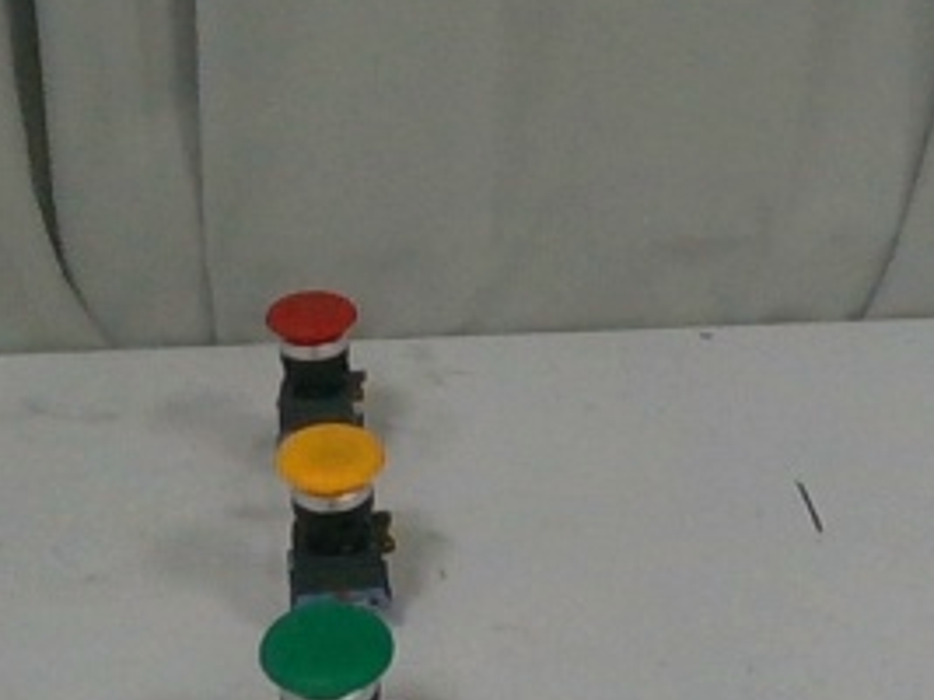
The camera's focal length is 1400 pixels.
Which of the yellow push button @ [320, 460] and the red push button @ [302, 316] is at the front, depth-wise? yellow push button
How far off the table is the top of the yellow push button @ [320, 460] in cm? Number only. 7.8
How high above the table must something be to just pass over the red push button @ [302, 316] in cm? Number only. 7.6
